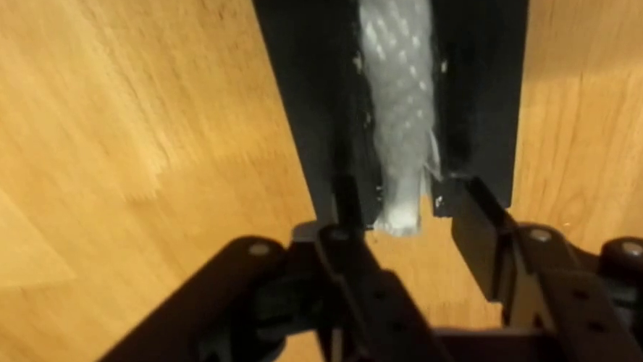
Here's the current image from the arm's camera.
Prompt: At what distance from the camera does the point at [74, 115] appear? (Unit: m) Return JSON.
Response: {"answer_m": 0.227}

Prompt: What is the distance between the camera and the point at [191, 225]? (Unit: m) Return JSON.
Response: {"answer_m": 0.282}

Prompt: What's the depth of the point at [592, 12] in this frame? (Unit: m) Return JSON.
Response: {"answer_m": 0.197}

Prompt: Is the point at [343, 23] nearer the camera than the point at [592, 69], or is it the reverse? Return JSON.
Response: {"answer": "point at [343, 23]"}

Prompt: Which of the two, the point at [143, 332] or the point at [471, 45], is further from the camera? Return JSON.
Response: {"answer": "point at [471, 45]"}

